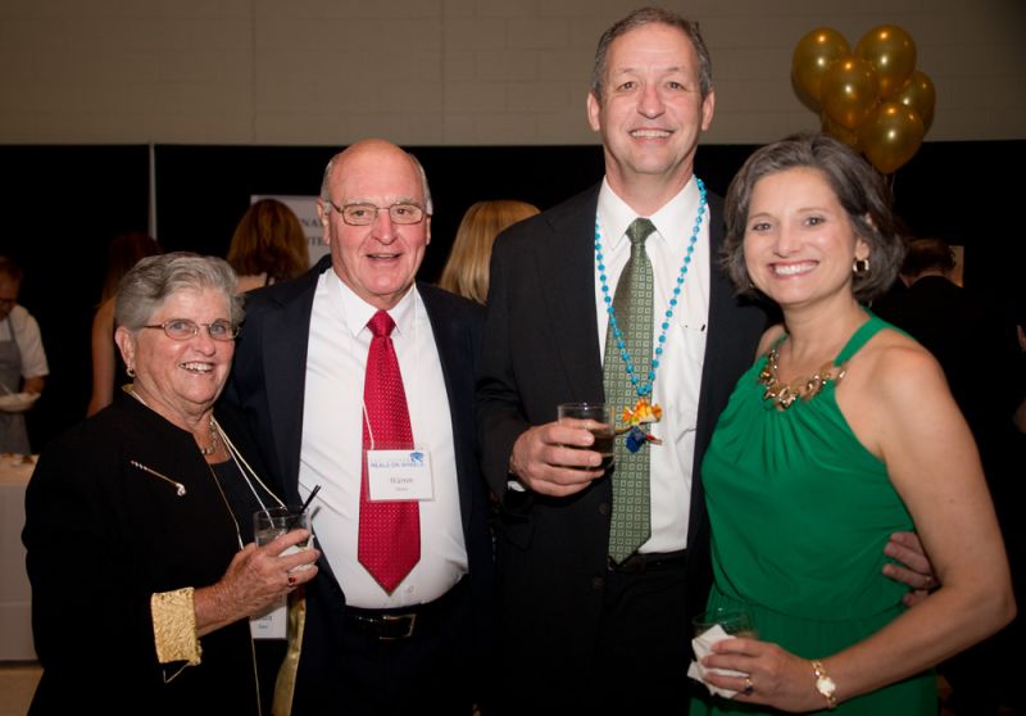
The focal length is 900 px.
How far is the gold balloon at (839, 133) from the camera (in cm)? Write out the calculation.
Opposite edges: (820, 120), (860, 142)
Real span ≈ 30.8 cm
Apparent span = √((860 − 820)² + (142 − 120)²) = 46 px
Depth = focal length × real span ÷ apparent span = 900 × 30.8 ÷ 46 = 602.6 cm
